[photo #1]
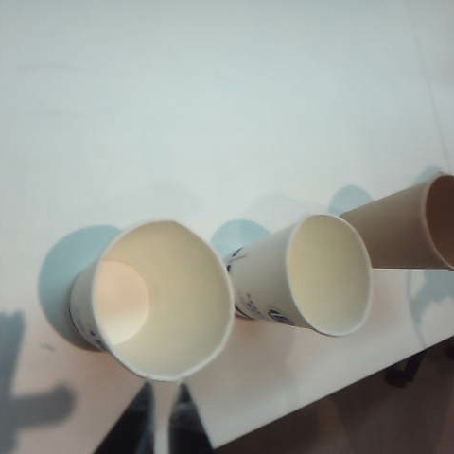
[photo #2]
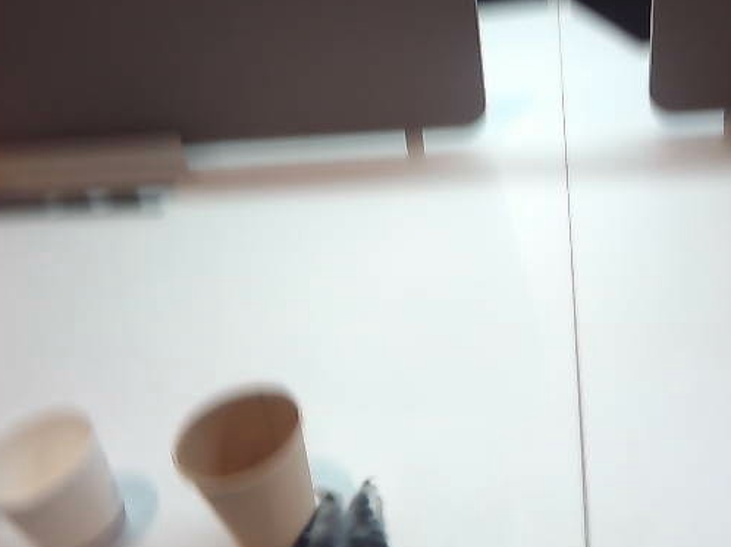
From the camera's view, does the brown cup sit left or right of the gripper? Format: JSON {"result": "left"}
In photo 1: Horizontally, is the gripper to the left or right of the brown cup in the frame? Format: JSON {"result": "left"}
